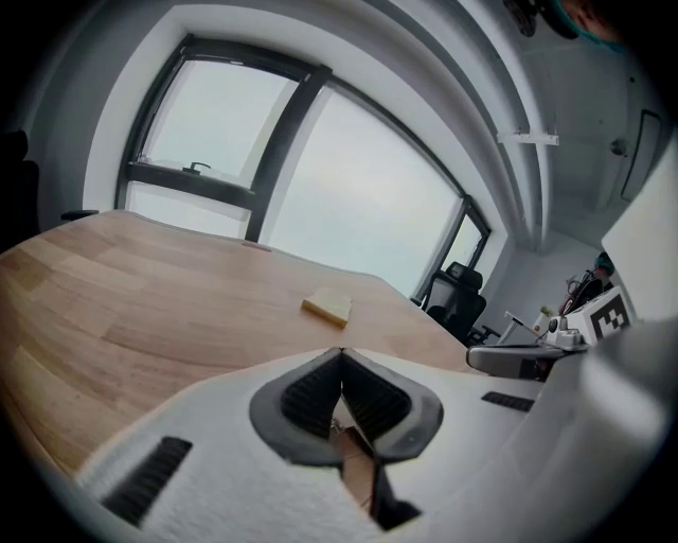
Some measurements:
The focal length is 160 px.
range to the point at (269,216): 88.7 cm
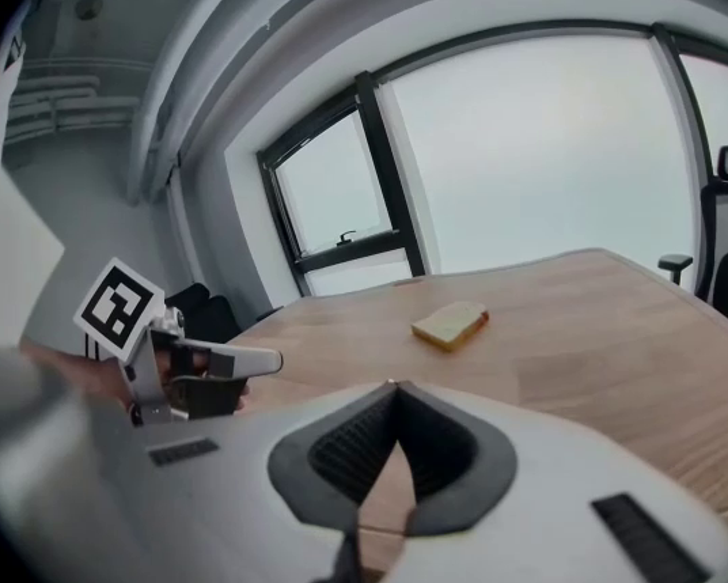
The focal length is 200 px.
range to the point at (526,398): 17.7 cm
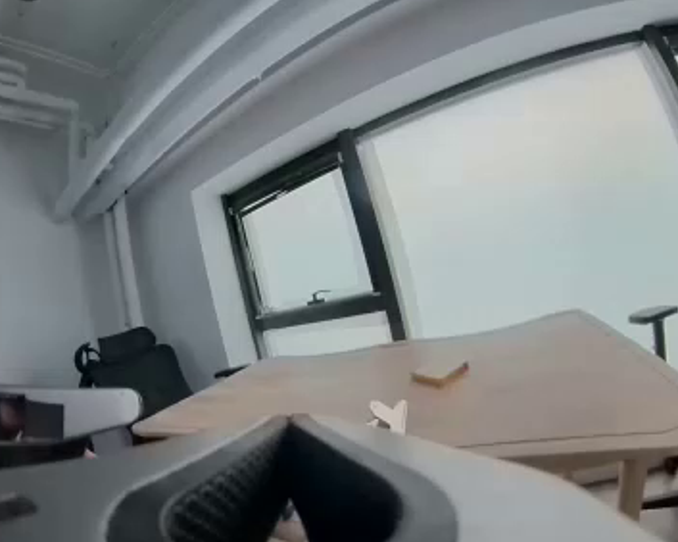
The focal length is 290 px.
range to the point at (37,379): 123.5 cm
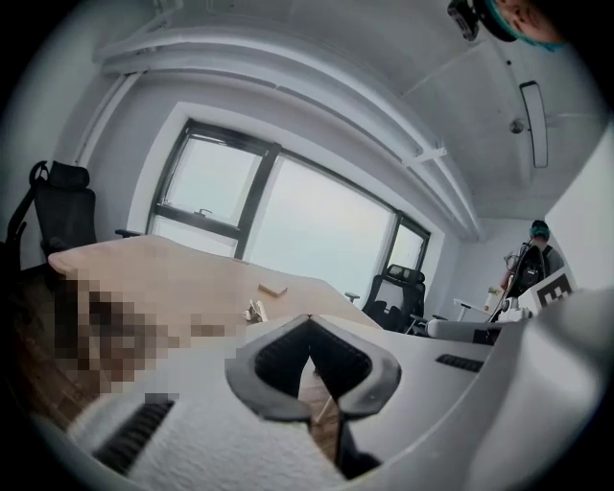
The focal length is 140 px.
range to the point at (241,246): 120.2 cm
